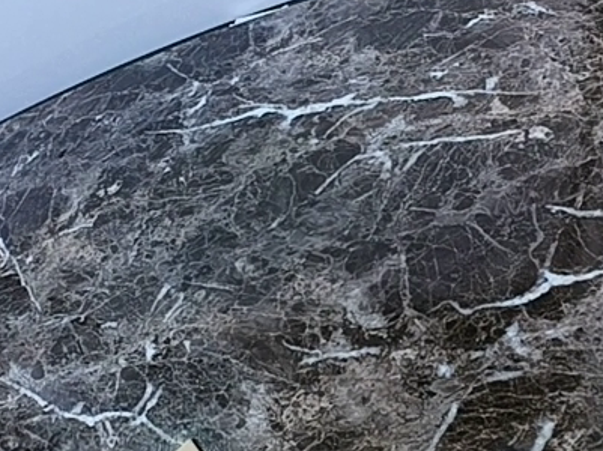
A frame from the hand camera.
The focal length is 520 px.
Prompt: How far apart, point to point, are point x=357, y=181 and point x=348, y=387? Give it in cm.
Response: About 13.8 centimeters apart.

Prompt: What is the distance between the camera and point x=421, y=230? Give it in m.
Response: It's roughly 0.314 meters from the lens.

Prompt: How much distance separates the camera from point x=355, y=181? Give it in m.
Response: It's 0.349 meters away.

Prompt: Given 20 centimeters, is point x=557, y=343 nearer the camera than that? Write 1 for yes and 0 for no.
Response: 0

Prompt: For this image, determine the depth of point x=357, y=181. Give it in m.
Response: The depth is 0.349 meters.

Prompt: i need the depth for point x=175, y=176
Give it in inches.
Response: Roughly 16.3 inches.

